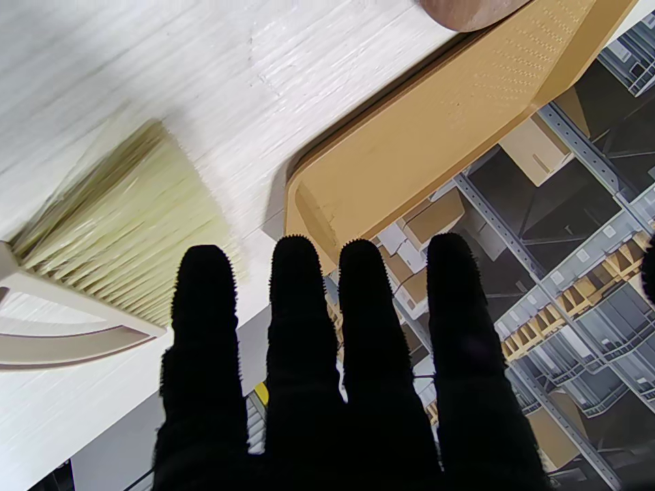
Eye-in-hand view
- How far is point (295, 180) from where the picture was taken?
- 23.5 cm.
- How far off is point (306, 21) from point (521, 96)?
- 32.0 cm.
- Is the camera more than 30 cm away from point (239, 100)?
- No.
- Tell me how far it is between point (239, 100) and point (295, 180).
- 7.7 cm.
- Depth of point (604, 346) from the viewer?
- 50.3 cm.
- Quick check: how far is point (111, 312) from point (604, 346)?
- 58.4 cm.
